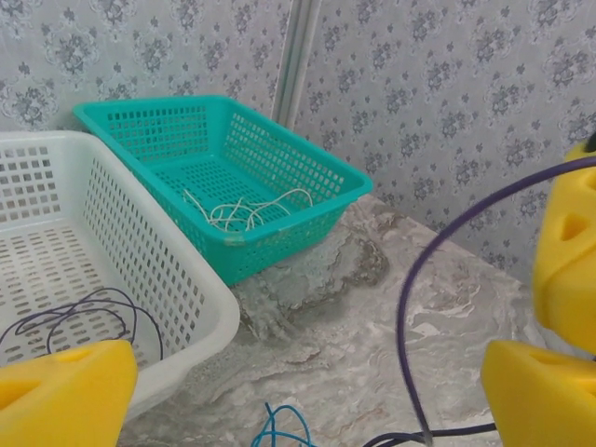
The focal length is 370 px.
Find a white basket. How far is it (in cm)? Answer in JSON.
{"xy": [84, 230], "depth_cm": 42.8}
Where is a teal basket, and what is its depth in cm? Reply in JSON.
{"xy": [208, 146], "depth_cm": 66.0}
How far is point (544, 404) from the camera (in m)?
0.07
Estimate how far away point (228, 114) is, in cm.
64.0
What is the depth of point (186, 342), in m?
0.30
